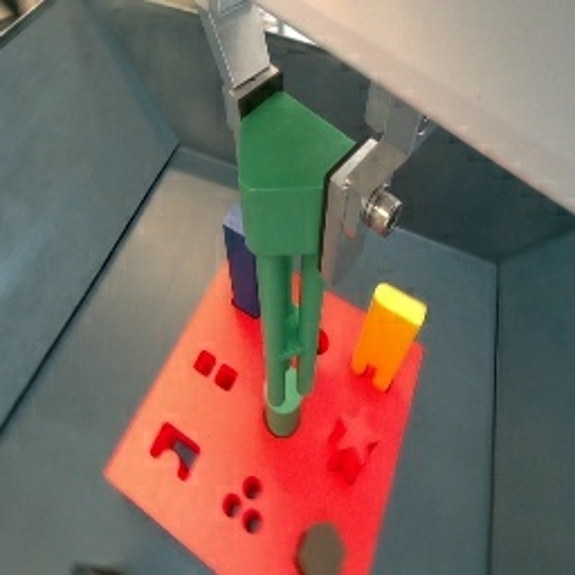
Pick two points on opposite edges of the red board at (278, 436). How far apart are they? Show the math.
Physical span ≈ 23.0 cm
Opposite edges: (162, 371), (388, 497)
Span in the image = √((388 - 162)² + (497 - 371)²) = 259 px
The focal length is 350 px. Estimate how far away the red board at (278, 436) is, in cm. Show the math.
Depth = focal length × physical span / span in the image = 350 × 23.0 / 259 = 31.1 cm
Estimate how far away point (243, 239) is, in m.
0.301
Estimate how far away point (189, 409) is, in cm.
33.5
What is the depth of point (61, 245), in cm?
42.8
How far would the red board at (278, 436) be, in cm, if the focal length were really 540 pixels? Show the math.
Depth = focal length × physical span / span in the image = 540 × 23.0 / 259 = 48.0 cm
